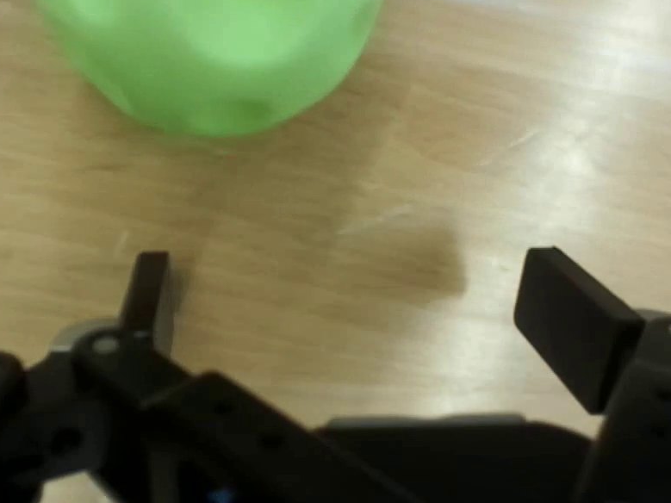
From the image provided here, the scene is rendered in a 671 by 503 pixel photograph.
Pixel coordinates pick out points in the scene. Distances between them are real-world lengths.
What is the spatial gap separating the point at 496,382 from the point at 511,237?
0.039m

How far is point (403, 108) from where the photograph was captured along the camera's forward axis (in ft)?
0.540

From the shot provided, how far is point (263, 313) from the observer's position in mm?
158

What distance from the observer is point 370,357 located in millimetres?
167

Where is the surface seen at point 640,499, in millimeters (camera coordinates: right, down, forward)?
(34, 28, 75)

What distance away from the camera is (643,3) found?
179mm

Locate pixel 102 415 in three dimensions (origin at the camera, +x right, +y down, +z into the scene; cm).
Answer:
(-3.9, 2.7, 10.1)

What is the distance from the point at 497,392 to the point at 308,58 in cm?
10.4

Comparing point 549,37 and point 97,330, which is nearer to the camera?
point 97,330

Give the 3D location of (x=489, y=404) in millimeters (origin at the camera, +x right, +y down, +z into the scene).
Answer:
(41, 41, 177)

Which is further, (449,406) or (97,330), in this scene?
(449,406)

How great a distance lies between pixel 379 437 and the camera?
0.298 ft

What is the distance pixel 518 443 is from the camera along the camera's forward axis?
9.2cm

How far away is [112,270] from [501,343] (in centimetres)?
10.4

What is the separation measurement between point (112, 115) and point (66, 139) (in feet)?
0.040

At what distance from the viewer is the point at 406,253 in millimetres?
167

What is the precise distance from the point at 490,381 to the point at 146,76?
0.118m

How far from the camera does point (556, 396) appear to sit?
0.181 m

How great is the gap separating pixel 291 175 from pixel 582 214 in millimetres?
80

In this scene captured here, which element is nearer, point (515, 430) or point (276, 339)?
point (515, 430)

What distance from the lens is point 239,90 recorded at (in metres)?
0.125
